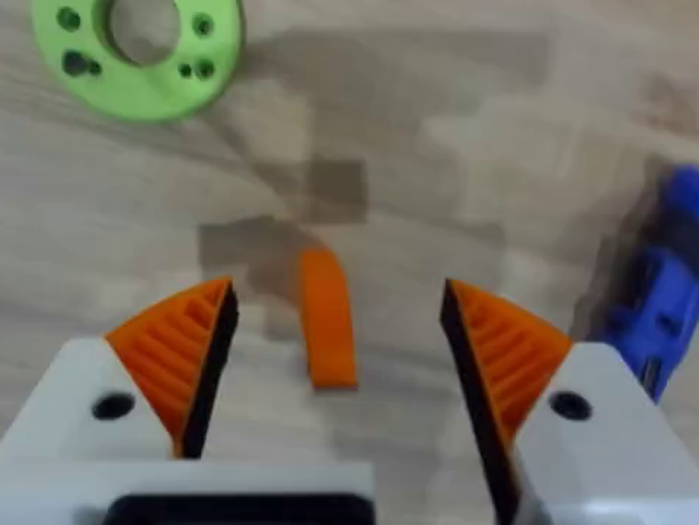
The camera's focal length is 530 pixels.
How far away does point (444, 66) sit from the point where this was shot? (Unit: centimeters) 27.7 cm.
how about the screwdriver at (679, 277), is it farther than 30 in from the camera No.
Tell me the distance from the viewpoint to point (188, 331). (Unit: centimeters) 17.8 cm.
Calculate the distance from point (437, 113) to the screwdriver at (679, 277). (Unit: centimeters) 16.3 cm.
